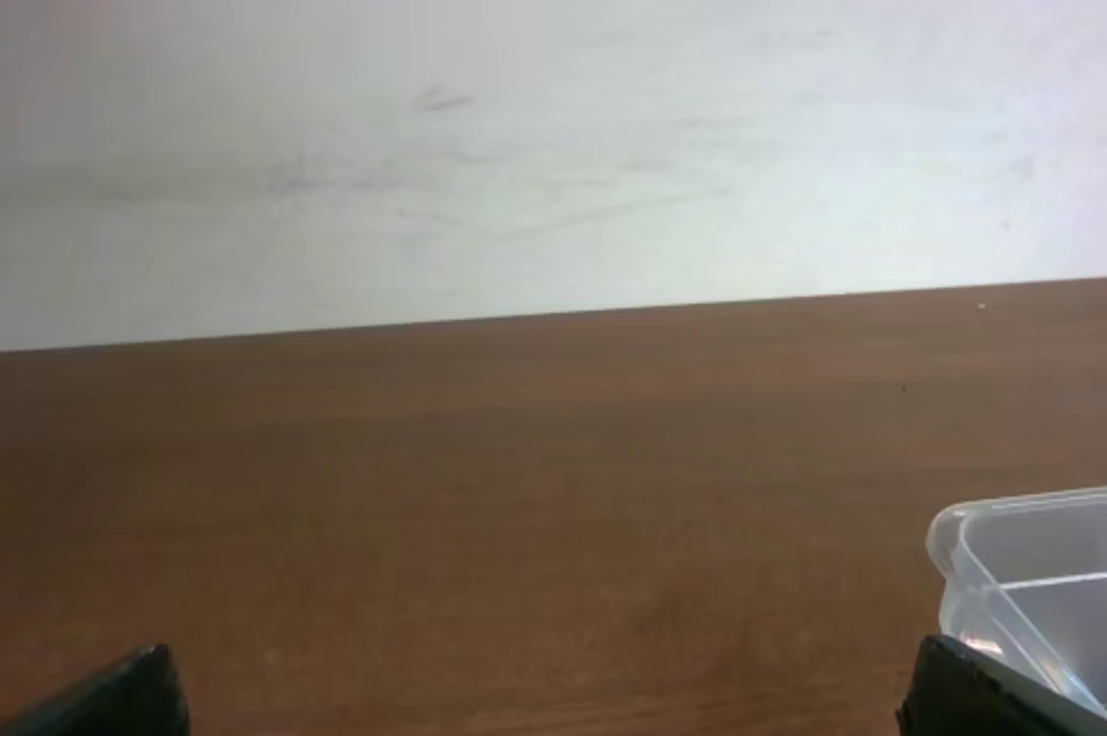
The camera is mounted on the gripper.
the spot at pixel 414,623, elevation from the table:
0 in
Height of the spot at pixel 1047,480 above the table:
0 in
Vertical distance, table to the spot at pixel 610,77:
7 in
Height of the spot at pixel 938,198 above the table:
3 in
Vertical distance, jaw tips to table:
7 in
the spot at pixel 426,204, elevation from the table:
4 in
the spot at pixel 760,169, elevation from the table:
4 in
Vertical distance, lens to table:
10 in
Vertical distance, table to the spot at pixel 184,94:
7 in
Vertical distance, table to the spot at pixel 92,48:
9 in
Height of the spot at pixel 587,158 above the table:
5 in
